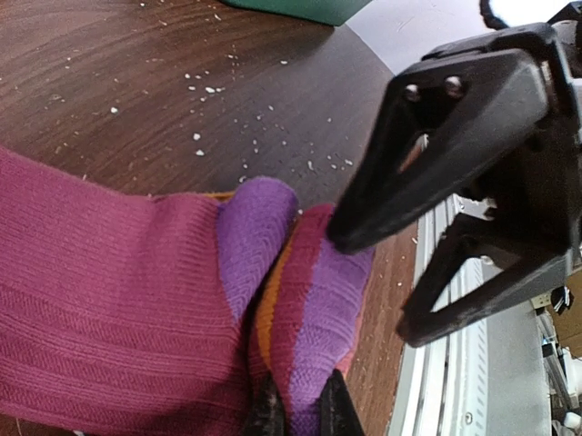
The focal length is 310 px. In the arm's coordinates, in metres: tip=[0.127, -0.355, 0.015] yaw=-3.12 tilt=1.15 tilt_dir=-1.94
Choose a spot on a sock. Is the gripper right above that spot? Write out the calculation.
Sock: pixel (304, 335)
Where the gripper would land: (301, 382)
Error right in the image ≈ -0.014 m
Error up in the image ≈ 0.012 m
Image right, in the arm's axes = (cos(yaw), sin(yaw)) = (cos(-3.12), sin(-3.12)) = (-1.000, -0.022)
Image up, in the arm's axes = (-sin(yaw), cos(yaw)) = (0.022, -1.000)
Move = error right · image right + error up · image up = -0.014 · (-1.000, -0.022) + 0.012 · (0.022, -1.000) = (0.014, -0.012) m
Target = tip + move = (0.127, -0.355) + (0.014, -0.012) = (0.141, -0.367) m
Distance to move = √(0.014² + (-0.012)²) = 0.018 m
Lined up (within 0.02 m)? 0.018 < 0.02, so yes
